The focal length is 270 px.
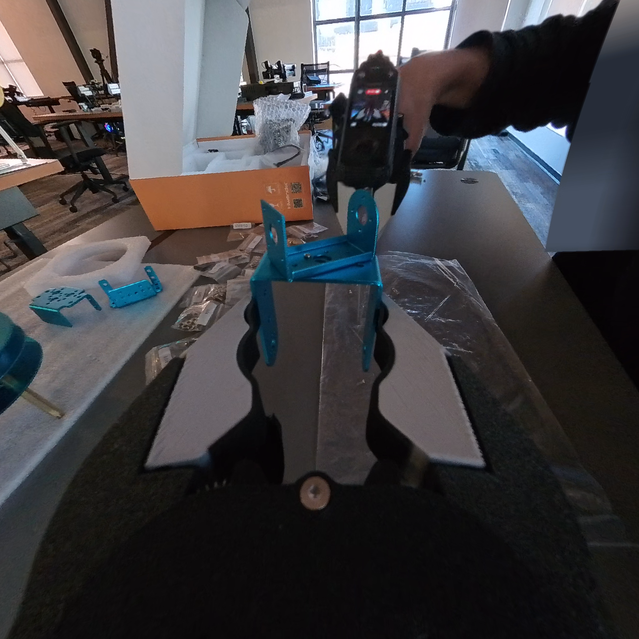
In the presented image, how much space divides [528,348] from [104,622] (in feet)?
1.008

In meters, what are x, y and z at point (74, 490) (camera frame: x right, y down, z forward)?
(-0.051, 0.035, 0.055)

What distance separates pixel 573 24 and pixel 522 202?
107.73 inches

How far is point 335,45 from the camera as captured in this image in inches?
175.38

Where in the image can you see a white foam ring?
[93,256]

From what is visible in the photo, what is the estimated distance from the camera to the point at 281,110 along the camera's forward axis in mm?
601

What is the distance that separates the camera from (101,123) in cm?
399.9

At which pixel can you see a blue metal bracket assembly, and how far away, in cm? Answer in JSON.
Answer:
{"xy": [316, 273], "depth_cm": 11.3}

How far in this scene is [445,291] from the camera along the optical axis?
0.314 m

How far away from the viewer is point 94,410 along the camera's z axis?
0.741 ft

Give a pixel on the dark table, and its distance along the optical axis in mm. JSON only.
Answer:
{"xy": [484, 214], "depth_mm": 460}

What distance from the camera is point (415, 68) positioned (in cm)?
27.5

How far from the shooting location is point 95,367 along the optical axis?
0.255 metres

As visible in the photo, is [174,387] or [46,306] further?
[46,306]

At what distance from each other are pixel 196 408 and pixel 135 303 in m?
0.316

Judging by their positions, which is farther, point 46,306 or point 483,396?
point 46,306

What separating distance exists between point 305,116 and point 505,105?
1.462 feet

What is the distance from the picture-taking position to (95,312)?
315mm

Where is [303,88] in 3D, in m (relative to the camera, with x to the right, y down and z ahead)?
(-0.142, -2.078, 2.407)

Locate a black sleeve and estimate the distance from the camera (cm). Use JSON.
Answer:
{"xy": [512, 79], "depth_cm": 27.7}

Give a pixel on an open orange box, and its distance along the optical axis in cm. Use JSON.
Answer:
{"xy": [224, 197], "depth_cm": 44.2}

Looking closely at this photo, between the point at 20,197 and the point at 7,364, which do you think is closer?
the point at 7,364
